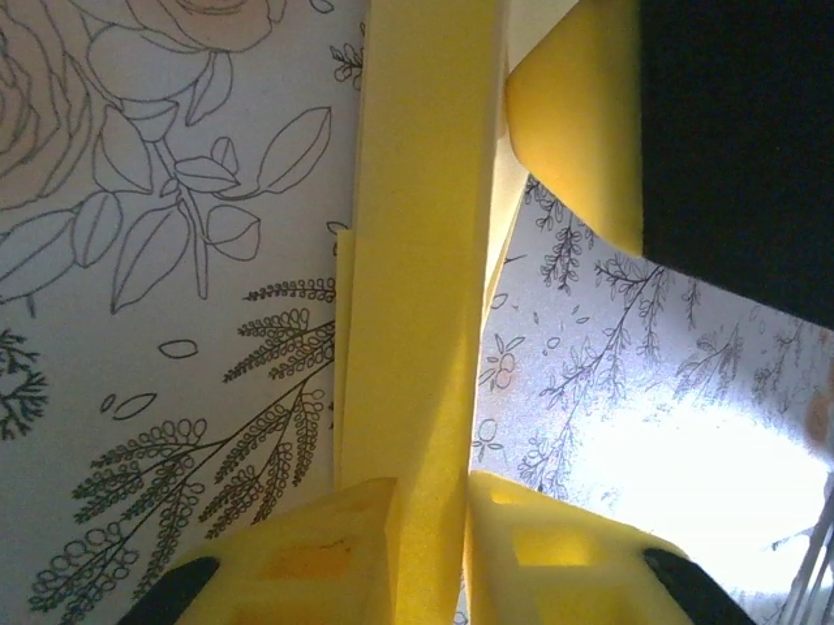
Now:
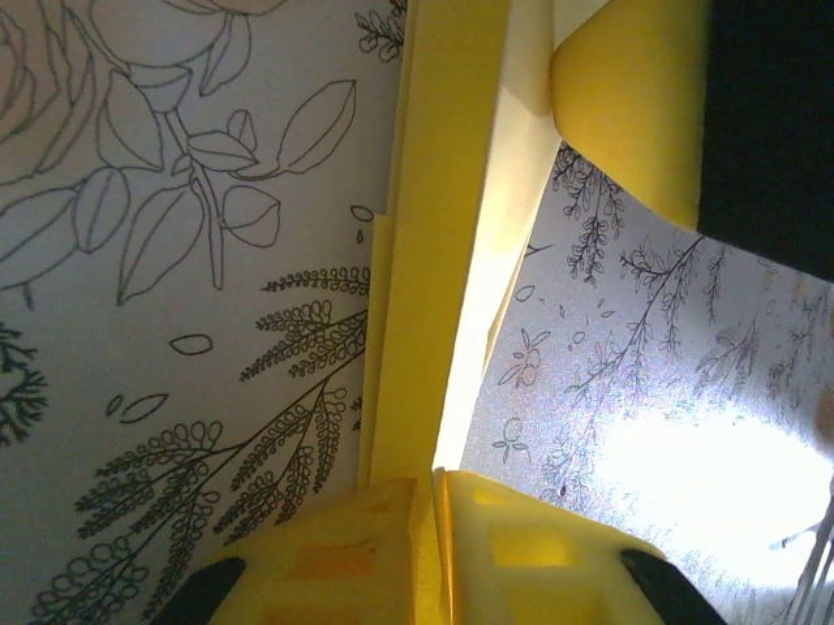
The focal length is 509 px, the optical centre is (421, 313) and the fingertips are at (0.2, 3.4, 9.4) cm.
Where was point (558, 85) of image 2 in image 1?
[513, 109]
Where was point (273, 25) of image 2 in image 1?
[252, 60]
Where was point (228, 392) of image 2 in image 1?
[212, 392]
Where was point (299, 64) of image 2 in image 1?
[277, 94]
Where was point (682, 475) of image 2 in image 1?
[663, 477]
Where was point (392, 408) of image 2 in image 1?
[367, 408]
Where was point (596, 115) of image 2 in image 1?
[548, 142]
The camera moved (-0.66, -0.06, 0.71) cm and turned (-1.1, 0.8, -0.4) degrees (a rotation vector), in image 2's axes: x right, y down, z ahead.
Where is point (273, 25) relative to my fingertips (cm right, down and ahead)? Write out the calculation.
Same point in image 1: (252, 60)
Lens distortion: small
Corrected for the turn = (252, 60) rotated by (1.1, -0.8, 0.4) degrees = (244, 45)
Disparity in x = 244 - 273 = -29 px
Pixels from centre = 244 - 421 = -177 px
Depth = (focal length * move right - pixels from centre * move ahead) / disparity = (509 * (-0.66) - (-177) * 0.71) / (-29) = (-335.94 - (-125.67)) / (-29) = -210.27 / (-29) = 7.3 cm
Right of the camera = (x - centre x) * depth / focal length = (273 - 421) * 7.3 / 509 = -2.1 cm
Down from the camera = (y - centre y) * depth / focal length = (25 - 313) * 7.3 / 509 = -4.1 cm
Offset = (right, down, depth) - fingertips = (-2.1, -4.1, 7.3) - (0.2, 3.4, 9.4) = (-2.3, -7.5, -2.1) cm
Between the fingers? no
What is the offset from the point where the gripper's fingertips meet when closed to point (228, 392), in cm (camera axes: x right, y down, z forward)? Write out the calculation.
Same point in image 1: (212, 392)
Lens distortion: small
Corrected for the turn = (212, 392) rotated by (1.1, -0.8, 0.4) degrees = (204, 381)
Disparity in x = 204 - 228 = -24 px
Pixels from centre = 204 - 421 = -217 px
Depth = (focal length * move right - pixels from centre * move ahead) / disparity = (509 * (-0.66) - (-217) * 0.71) / (-24) = (-335.94 - (-154.07)) / (-24) = -181.87 / (-24) = 7.6 cm
Right of the camera = (x - centre x) * depth / focal length = (228 - 421) * 7.6 / 509 = -2.9 cm
Down from the camera = (y - centre y) * depth / focal length = (392 - 313) * 7.6 / 509 = 1.2 cm
Offset = (right, down, depth) - fingertips = (-2.9, 1.2, 7.6) - (0.2, 3.4, 9.4) = (-3.1, -2.2, -1.8) cm
Between the fingers? no
